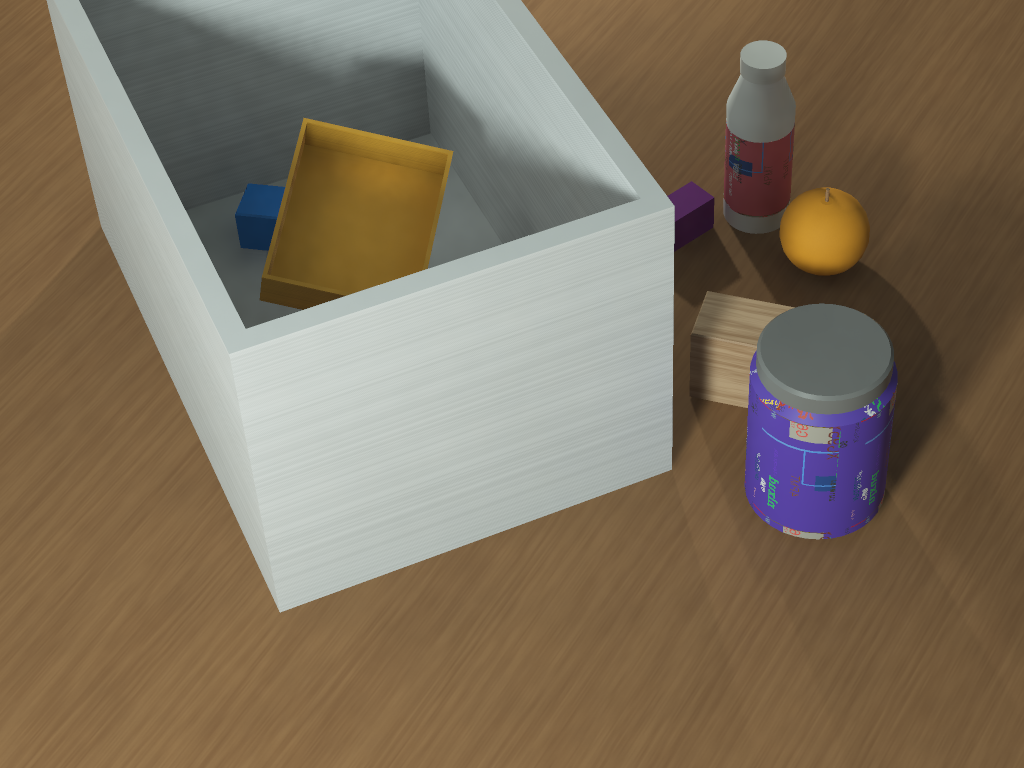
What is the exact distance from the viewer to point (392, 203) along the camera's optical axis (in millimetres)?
1423

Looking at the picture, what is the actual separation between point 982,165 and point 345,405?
22.49 inches

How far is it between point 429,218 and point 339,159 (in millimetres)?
71

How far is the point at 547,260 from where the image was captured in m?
1.217

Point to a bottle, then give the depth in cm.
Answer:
(759,141), 147.4 cm

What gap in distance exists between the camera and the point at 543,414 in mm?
1302

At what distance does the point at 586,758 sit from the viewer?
1.243 metres

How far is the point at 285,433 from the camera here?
1.223 meters

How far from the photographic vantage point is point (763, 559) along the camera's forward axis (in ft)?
4.381

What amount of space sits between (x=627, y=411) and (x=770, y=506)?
4.06 inches

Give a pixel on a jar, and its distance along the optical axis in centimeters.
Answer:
[820, 421], 126.5 centimeters

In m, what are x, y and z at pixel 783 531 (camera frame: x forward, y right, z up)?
(1.341, 0.164, -0.089)

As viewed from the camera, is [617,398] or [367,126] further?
[367,126]

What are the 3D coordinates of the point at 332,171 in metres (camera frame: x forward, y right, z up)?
(1.428, -0.115, 0.136)

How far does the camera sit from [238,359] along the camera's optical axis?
46.09 inches

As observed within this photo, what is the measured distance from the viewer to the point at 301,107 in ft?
5.098

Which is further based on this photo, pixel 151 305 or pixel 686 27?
pixel 686 27

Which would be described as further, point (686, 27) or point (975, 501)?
point (686, 27)

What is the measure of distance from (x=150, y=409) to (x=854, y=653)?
0.482 meters
